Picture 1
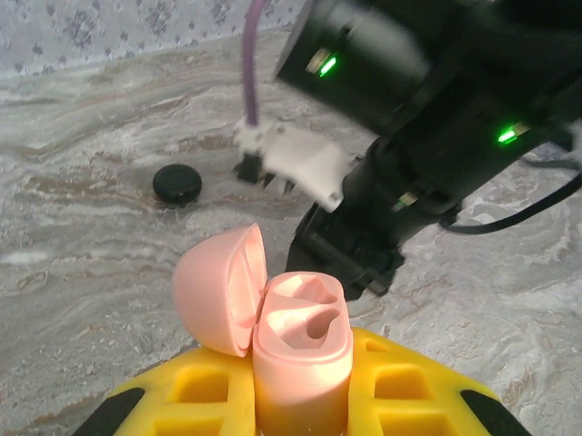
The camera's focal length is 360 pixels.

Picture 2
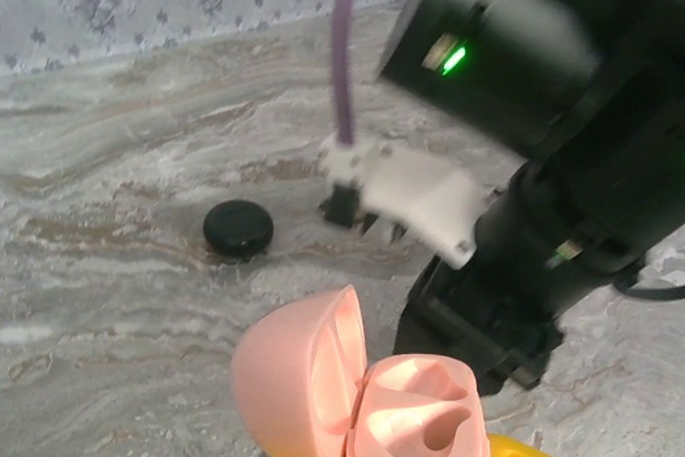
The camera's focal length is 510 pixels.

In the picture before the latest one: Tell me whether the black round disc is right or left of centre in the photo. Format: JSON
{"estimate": "left"}
